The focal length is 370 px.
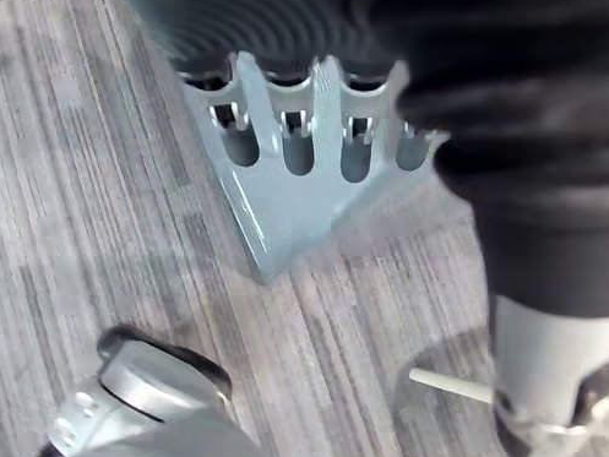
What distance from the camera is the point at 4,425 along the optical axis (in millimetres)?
483

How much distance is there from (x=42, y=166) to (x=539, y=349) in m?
0.652

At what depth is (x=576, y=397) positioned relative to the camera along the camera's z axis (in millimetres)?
90

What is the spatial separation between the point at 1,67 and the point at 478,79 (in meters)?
0.731

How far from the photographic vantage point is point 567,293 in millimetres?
76

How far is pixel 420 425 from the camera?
55.7 centimetres

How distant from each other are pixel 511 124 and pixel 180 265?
550 mm

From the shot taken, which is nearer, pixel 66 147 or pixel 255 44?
pixel 255 44

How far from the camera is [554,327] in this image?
0.268ft

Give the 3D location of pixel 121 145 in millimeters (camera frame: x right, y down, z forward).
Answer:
(-270, -123, 592)

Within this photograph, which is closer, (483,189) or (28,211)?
(483,189)

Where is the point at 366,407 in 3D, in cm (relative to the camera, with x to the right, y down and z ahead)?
(9.6, 27.6, 55.2)

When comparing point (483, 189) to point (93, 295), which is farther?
point (93, 295)

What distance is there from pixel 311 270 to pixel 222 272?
136 mm

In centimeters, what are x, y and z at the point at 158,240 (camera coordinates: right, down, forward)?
(-21.2, 1.9, 56.8)

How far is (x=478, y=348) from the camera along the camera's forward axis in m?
0.603

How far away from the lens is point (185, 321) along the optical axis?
0.546m

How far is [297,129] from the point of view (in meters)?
0.133

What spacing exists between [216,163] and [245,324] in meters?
0.239

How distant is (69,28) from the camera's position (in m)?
0.623

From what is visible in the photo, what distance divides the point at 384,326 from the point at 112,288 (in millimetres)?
405
